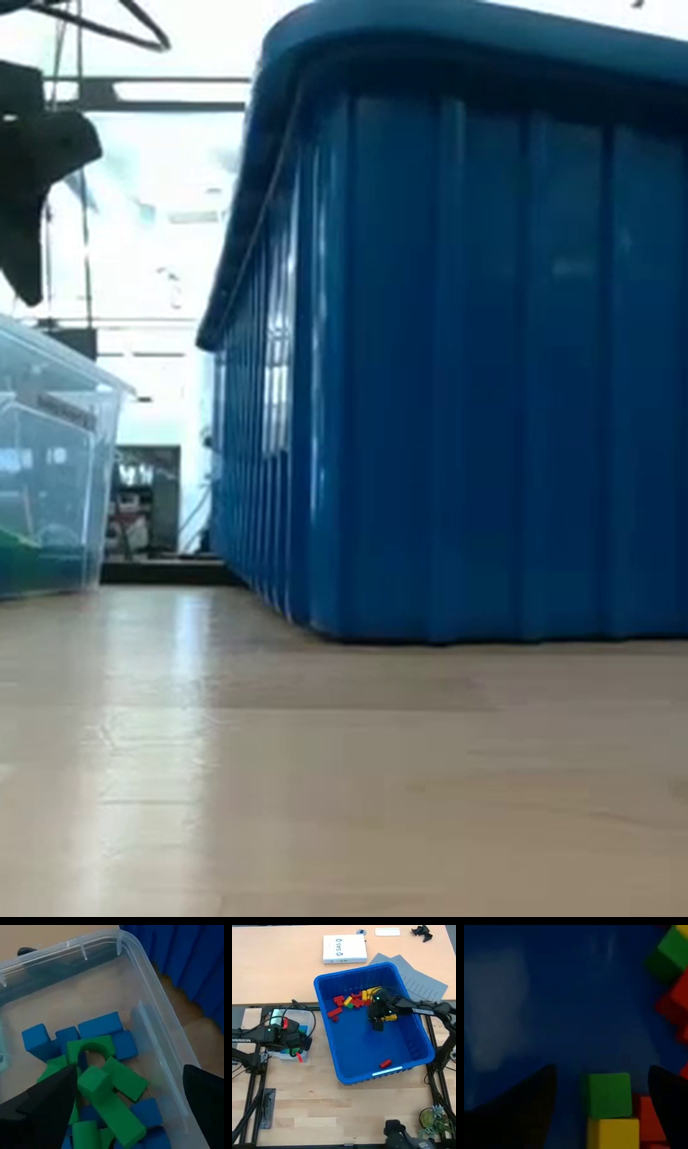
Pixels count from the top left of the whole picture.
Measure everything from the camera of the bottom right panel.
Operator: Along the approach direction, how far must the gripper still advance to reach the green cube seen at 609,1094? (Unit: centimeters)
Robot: 0.9 centimeters
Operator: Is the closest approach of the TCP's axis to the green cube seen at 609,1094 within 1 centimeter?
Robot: no
